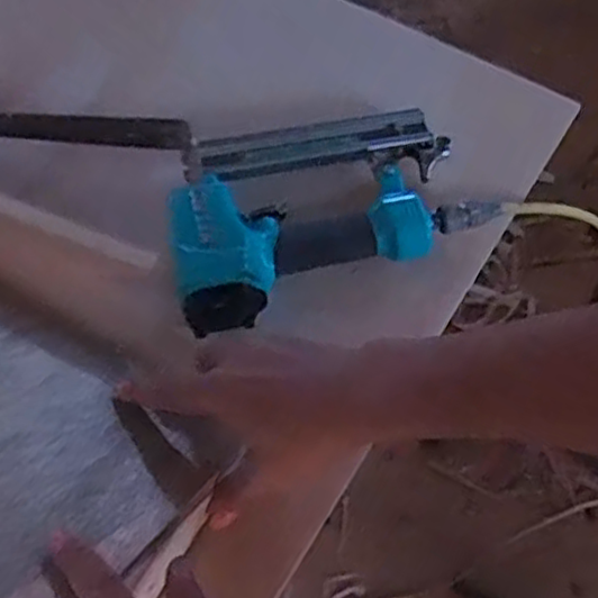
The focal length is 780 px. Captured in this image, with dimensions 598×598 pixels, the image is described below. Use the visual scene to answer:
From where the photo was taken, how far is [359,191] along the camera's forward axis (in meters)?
0.600

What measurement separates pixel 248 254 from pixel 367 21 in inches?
11.91

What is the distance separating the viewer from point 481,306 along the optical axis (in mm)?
1451

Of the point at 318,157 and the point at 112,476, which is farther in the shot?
the point at 318,157

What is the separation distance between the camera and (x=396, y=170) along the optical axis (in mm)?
616

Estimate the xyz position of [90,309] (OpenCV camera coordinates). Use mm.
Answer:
(-155, 8, 583)

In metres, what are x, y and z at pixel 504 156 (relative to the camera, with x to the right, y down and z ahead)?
(0.204, -0.141, 0.762)

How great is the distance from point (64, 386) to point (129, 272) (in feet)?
0.337

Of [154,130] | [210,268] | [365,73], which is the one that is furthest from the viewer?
[365,73]

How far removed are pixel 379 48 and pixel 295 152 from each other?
0.193 meters

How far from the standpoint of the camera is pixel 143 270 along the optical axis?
1.913 ft

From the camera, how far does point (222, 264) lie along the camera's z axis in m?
0.548

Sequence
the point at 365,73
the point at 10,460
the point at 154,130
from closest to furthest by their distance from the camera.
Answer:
the point at 10,460, the point at 154,130, the point at 365,73

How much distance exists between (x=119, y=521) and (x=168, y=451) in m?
0.067

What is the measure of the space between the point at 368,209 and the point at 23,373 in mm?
275

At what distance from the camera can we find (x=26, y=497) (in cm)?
44.5

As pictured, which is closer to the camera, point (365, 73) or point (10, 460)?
point (10, 460)

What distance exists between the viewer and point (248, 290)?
548 millimetres

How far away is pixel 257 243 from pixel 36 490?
22.4 centimetres

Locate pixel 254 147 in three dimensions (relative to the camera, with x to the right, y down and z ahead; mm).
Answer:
(-35, -121, 618)

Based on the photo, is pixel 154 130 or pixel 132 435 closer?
pixel 132 435

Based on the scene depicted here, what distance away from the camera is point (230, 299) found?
55.0 centimetres

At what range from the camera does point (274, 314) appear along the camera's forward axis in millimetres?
569
